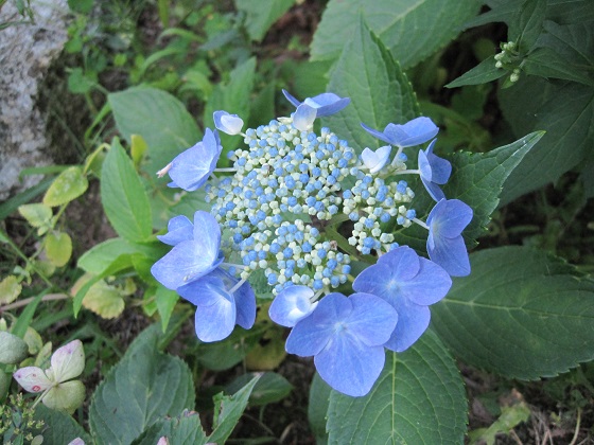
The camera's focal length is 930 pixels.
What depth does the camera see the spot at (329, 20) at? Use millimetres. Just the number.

490

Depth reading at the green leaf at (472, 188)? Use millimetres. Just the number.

362

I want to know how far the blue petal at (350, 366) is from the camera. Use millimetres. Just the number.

332

